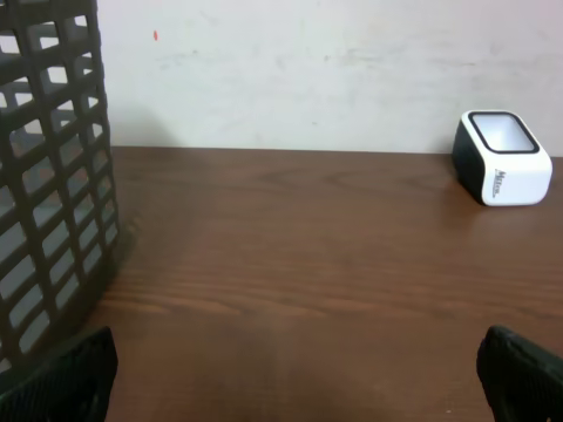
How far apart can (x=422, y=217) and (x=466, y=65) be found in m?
0.240

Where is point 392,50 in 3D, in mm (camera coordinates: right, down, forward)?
(151, -218, 511)

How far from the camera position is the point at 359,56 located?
20.33 inches

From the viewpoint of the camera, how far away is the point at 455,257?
38.0 centimetres

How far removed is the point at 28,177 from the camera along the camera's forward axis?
0.238m

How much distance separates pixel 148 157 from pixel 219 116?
0.405 feet

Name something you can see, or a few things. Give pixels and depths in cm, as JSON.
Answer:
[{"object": "scanner", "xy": [501, 157], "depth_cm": 43.1}]

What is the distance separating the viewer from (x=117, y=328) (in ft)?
1.000

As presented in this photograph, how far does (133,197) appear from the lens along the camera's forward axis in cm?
47.9

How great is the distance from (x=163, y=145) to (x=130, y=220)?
201mm

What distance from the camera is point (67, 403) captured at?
8.1 cm

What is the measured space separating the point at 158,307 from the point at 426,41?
0.465 m

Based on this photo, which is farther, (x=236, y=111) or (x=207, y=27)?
(x=236, y=111)

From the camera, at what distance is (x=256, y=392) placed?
25.8cm

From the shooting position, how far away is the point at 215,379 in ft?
0.875

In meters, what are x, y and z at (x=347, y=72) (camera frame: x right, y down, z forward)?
(0.093, -0.194, 0.527)

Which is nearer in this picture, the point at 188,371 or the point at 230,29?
the point at 188,371

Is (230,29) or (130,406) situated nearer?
(130,406)
